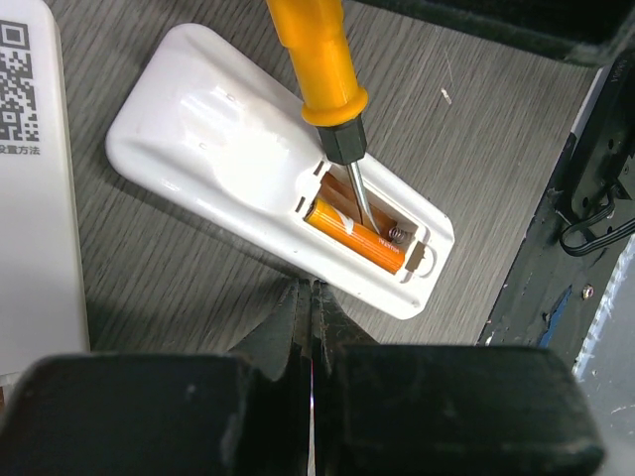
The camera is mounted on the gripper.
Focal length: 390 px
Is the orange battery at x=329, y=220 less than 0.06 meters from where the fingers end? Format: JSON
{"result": true}
